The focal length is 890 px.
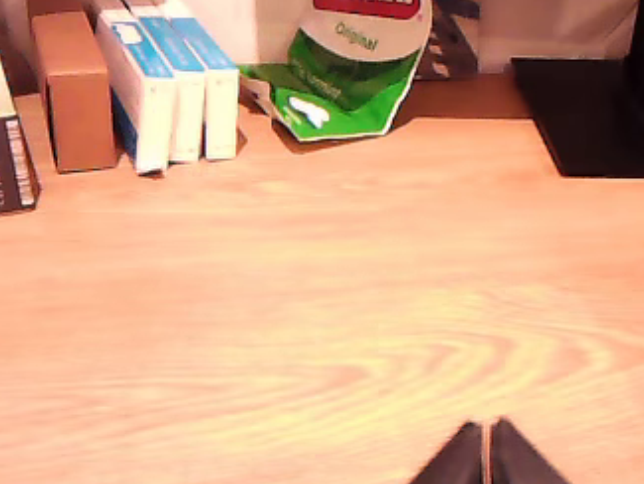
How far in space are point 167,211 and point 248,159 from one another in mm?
69

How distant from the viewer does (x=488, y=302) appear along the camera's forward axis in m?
0.393

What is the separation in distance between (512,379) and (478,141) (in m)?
0.227

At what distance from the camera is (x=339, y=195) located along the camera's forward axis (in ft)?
1.582

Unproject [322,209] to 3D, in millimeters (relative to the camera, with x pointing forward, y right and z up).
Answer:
(469, 0, 17)

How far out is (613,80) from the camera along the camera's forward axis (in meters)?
0.614

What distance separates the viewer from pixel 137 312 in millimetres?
392

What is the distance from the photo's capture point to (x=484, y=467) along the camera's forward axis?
11.3 cm

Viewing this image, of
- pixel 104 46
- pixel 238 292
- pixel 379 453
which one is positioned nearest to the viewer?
pixel 379 453

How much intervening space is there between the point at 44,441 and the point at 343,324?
0.398ft

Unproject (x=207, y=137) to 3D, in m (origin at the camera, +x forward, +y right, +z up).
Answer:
(0.512, -0.062, 0.057)

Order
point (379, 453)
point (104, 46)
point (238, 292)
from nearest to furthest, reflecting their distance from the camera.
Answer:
point (379, 453) → point (238, 292) → point (104, 46)

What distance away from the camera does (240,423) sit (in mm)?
332

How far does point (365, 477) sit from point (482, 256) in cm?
15.3

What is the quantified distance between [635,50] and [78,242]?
0.384 m

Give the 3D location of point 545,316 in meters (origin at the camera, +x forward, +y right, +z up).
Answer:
(0.383, 0.097, -0.033)

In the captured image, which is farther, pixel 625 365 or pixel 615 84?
pixel 615 84

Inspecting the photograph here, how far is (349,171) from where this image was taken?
0.506 metres

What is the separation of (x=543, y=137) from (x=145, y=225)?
0.243 m

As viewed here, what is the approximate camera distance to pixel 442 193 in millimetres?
482

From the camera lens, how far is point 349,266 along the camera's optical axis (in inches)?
16.56

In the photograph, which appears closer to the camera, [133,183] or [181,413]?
[181,413]

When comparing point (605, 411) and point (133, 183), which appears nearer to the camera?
point (605, 411)
